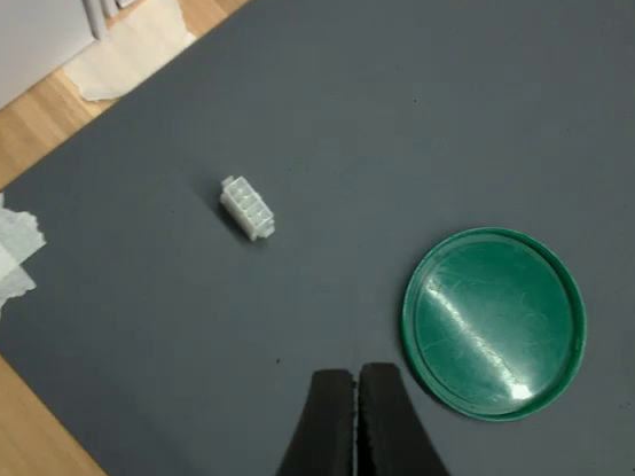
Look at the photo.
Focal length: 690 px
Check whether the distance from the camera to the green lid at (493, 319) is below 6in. No
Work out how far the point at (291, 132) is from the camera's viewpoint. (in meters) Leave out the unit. 0.327
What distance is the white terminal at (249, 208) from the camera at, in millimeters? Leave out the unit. 303
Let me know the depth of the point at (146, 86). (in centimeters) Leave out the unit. 32.3
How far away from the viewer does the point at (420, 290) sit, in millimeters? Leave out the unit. 318
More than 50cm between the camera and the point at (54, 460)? No
